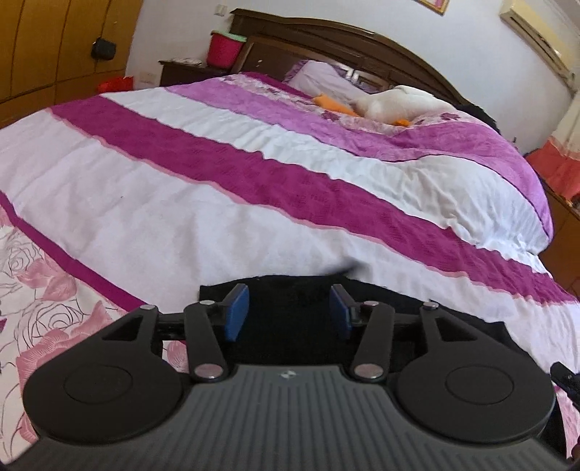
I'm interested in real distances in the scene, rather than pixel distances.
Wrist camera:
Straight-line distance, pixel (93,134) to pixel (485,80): 2374 millimeters.
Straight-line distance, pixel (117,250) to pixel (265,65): 1761 millimeters.
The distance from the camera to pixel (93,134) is 374 millimeters.
